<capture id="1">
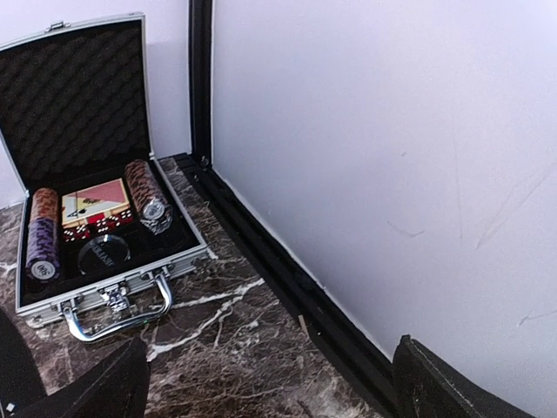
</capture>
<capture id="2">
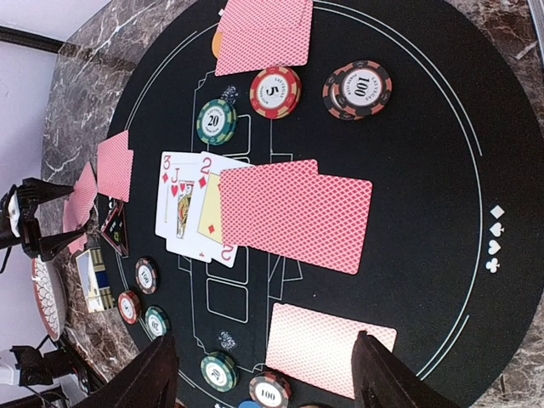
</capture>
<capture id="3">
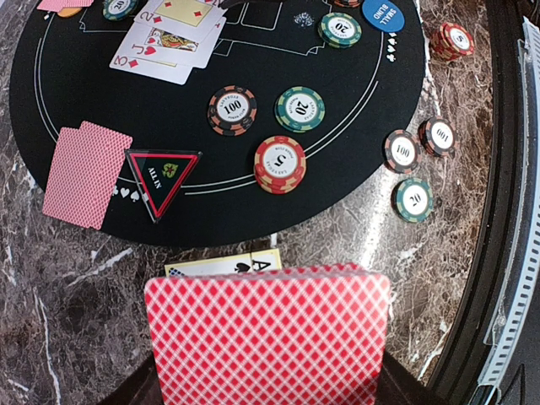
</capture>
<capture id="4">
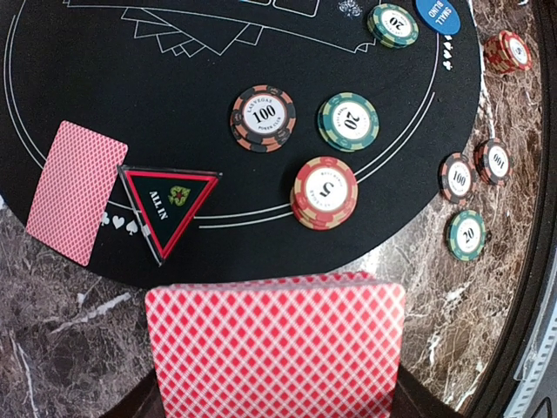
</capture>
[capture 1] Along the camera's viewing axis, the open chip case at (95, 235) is 31 cm out.
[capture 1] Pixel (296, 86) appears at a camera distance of 28 cm.
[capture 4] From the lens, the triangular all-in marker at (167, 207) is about 18 cm away.
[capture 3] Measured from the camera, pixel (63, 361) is 23 cm away.
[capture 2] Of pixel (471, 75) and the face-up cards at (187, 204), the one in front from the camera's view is pixel (471, 75).
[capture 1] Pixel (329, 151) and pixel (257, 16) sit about 18 cm from each other.
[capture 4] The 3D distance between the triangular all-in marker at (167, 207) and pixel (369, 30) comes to 20 cm.
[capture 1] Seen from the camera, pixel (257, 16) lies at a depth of 29 cm.
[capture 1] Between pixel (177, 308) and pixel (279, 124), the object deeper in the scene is pixel (279, 124).
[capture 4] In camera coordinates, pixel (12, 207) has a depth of 17 cm.
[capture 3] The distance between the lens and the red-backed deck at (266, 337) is 7 cm.
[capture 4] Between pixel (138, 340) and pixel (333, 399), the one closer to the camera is pixel (333, 399).
